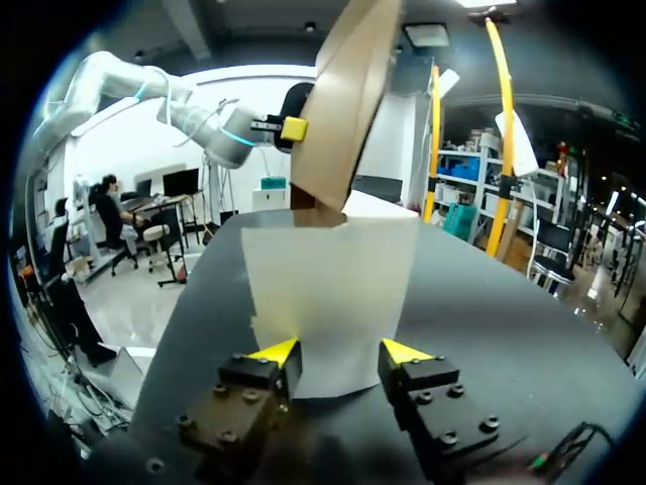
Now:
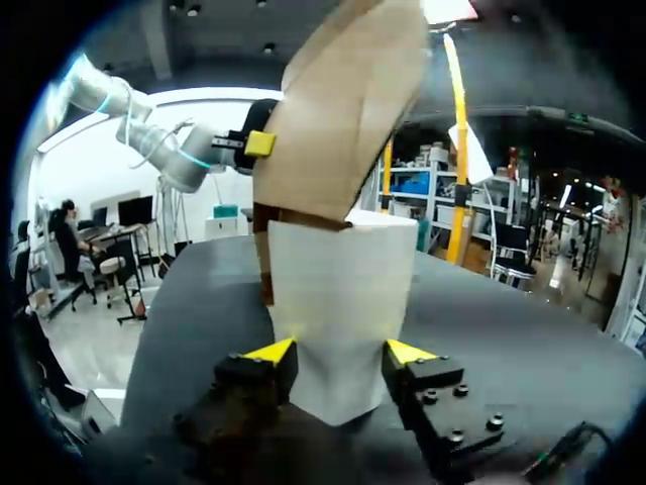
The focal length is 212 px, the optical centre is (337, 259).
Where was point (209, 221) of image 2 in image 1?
[256, 192]
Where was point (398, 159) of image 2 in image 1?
[449, 141]
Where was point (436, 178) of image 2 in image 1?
[486, 165]
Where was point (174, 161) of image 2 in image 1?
[217, 139]
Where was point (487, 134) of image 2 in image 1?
[536, 126]
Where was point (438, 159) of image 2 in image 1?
[489, 145]
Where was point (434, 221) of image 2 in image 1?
[482, 209]
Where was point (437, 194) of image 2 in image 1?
[487, 181]
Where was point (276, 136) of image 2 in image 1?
[308, 123]
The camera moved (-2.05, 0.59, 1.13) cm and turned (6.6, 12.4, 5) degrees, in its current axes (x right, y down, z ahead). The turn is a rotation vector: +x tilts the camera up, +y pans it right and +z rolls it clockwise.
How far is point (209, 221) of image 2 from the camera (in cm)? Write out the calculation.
Match in image 1: (256, 192)
Lens distortion: too large to triangulate
Depth by eye ~ 232.1 cm
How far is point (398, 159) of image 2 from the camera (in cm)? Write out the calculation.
Match in image 1: (449, 141)
Lens distortion: too large to triangulate
Depth by eye ~ 344.2 cm
